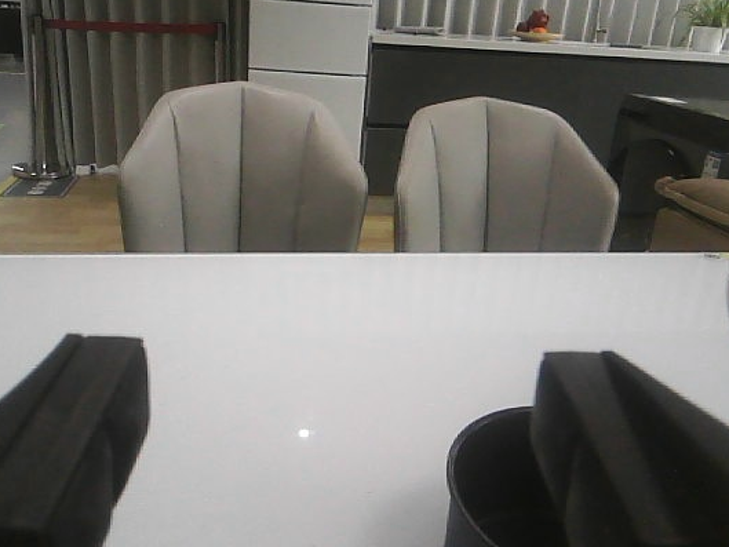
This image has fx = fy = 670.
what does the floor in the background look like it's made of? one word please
wood
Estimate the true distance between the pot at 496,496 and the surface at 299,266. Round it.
49 cm
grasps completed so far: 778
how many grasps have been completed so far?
778 grasps have been completed so far.
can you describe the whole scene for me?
a glossy white table fills the front of the view, with a round black container near the bottom right and dark gripper fingers at both lower corners. two padded beige chairs stand on the far side. behind them are a curtain, white drawers and a dark counter with a plant and a plate of something red on top.
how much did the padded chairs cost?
can't tell from the photo
